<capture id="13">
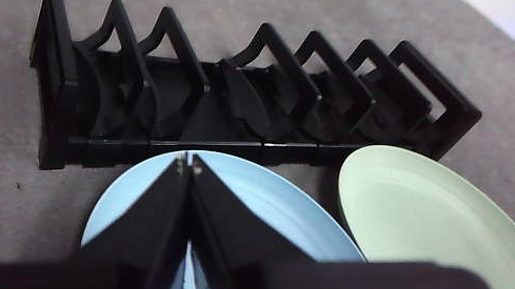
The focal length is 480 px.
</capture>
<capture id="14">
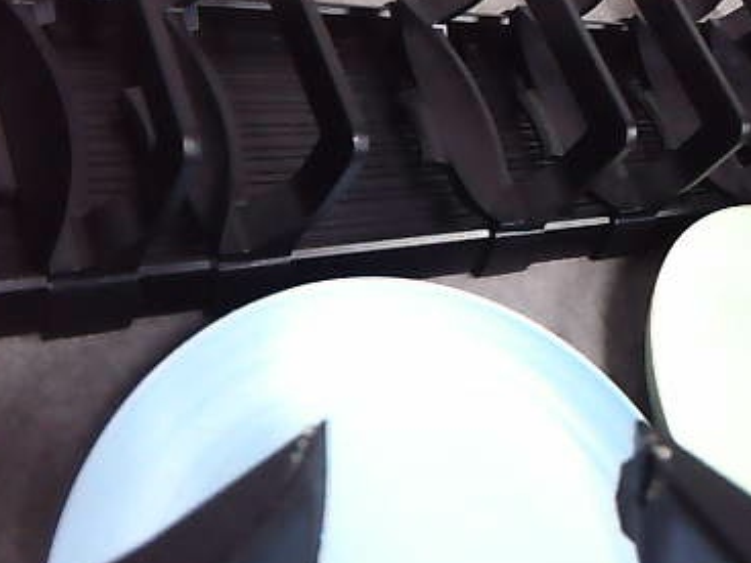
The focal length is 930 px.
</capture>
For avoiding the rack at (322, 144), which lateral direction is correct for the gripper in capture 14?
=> right
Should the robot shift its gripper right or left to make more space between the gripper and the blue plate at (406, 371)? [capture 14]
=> right
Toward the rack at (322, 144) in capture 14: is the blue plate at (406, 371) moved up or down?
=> up
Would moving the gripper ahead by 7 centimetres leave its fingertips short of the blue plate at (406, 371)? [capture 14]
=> yep
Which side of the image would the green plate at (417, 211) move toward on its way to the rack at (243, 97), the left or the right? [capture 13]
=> left
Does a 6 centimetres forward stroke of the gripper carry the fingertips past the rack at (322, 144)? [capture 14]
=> nope
